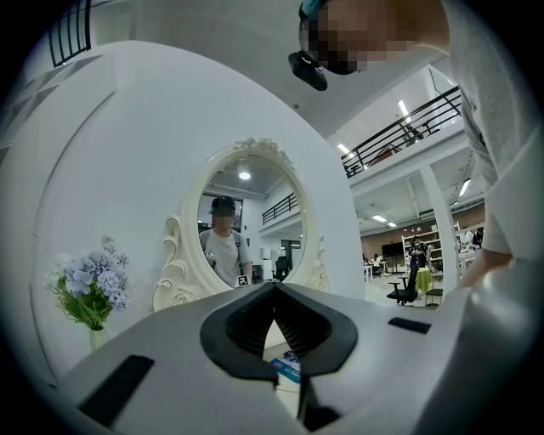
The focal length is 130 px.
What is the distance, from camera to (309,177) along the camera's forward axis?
0.676 metres

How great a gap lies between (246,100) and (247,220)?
0.678 meters

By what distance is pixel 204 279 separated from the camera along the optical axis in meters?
0.322

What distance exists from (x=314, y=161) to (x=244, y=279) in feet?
2.512

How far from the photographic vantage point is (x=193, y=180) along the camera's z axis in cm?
35.8

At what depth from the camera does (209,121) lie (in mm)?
426

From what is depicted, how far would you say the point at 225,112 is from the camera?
473mm

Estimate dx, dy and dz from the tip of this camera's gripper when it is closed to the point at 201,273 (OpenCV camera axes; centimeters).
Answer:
(-20.7, 10.1, 21.1)

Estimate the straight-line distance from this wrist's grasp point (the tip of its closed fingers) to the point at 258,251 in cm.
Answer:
34.9

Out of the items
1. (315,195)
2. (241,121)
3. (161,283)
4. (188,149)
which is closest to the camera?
(161,283)

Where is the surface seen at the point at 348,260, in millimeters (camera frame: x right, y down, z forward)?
(496, 269, 734)

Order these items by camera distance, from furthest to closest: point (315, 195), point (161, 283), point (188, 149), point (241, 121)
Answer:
1. point (315, 195)
2. point (241, 121)
3. point (188, 149)
4. point (161, 283)

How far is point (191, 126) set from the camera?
387mm

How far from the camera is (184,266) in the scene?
11.99 inches

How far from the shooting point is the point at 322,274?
1.747 ft

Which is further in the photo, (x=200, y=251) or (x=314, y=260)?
(x=314, y=260)

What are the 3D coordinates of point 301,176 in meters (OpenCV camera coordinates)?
(0.144, -0.210, 0.602)

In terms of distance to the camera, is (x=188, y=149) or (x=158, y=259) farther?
(x=188, y=149)

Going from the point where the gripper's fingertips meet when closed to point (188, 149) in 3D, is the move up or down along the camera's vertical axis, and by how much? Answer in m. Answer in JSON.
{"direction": "up", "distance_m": 0.294}

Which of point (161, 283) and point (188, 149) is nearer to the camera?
point (161, 283)

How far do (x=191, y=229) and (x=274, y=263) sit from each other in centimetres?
30.2

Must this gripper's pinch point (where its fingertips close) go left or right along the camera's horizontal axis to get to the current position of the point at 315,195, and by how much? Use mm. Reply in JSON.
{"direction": "right", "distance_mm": 229}

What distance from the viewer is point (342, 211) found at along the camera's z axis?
32.17 inches

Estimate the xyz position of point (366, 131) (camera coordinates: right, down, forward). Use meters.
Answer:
(2.024, -1.879, 2.047)

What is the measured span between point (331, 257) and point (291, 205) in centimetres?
35.7

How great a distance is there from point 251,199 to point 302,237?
0.888ft

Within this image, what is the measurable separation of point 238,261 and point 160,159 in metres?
0.435
